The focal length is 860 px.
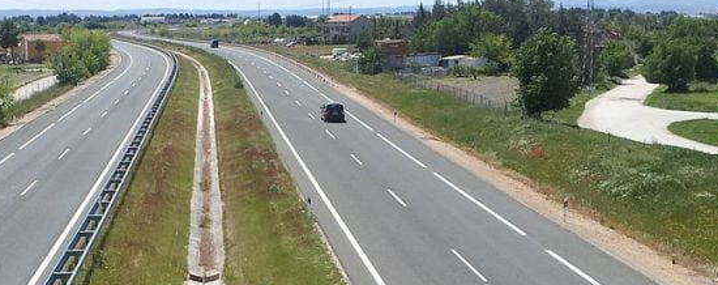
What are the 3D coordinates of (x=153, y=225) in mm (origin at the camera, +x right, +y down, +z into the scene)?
(-7974, 3215, 32608)

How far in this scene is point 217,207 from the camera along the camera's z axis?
132 feet

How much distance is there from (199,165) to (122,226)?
19.4 m

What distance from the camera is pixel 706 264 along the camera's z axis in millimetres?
27527

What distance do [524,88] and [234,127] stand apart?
19.5 m

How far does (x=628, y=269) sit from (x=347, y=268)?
8.35 metres

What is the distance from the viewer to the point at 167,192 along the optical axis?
3876cm

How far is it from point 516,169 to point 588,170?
4.55 meters

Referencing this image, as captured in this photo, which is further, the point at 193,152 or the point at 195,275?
the point at 193,152

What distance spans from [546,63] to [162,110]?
28.0 meters

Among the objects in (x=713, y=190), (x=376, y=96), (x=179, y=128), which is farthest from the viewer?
(x=376, y=96)

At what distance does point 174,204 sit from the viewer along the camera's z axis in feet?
123

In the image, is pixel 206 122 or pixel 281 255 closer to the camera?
pixel 281 255

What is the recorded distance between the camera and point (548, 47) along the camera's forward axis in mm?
56081

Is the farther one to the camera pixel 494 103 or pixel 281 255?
pixel 494 103

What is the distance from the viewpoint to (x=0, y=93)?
199ft

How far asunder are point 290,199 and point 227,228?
2.98 metres

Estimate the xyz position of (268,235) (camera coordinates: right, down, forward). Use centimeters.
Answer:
(-346, 354, 3236)

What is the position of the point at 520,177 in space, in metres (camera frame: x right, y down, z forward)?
(7.53, 1.66, 42.11)

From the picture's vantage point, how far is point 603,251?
2898 centimetres

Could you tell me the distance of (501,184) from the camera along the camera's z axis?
39.9 meters

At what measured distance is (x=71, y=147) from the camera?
49185 millimetres

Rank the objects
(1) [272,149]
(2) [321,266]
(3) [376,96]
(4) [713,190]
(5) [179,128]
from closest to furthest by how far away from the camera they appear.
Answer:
(2) [321,266]
(4) [713,190]
(1) [272,149]
(5) [179,128]
(3) [376,96]
